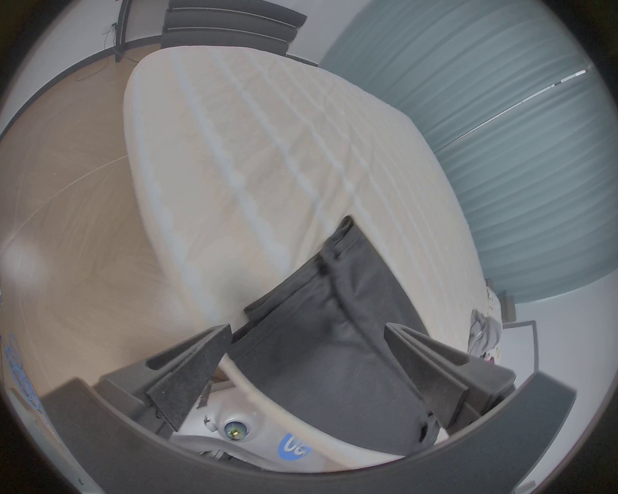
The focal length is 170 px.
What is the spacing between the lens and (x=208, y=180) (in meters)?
0.137

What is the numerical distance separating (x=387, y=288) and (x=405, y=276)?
82 mm

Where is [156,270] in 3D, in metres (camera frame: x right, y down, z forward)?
(-0.118, 0.018, 0.102)

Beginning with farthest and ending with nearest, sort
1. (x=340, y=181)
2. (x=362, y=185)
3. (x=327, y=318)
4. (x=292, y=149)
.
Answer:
1. (x=362, y=185)
2. (x=340, y=181)
3. (x=292, y=149)
4. (x=327, y=318)

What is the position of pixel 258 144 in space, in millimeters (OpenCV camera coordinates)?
(-60, -123, 176)

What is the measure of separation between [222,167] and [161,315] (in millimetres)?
144

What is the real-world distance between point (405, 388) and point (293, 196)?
1.085ft

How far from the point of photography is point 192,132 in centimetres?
13.8

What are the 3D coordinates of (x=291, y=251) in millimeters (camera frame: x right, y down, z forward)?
(-17, 4, 164)

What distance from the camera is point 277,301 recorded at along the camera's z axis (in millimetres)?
136

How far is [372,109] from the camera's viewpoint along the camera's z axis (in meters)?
0.460

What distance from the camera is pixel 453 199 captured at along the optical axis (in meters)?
0.767

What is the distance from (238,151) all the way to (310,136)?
0.125 meters

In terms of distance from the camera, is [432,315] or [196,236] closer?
[196,236]

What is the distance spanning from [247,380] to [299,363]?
0.049 m

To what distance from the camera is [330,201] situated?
0.214 metres

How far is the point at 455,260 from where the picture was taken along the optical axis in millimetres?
460

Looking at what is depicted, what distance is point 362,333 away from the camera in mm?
163

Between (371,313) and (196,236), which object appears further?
(371,313)

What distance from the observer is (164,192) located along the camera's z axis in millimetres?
116

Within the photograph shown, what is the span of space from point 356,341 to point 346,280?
0.067m

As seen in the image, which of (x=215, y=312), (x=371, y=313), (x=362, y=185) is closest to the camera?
(x=215, y=312)

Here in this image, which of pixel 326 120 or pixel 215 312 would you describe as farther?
pixel 326 120
